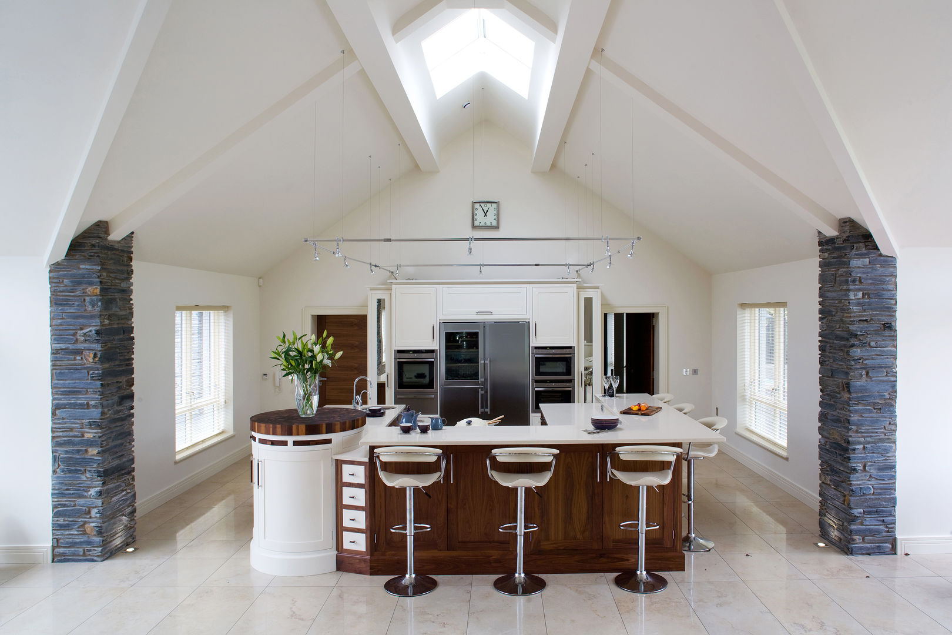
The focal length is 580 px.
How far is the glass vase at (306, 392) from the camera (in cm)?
437.1
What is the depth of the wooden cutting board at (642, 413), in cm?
502.0
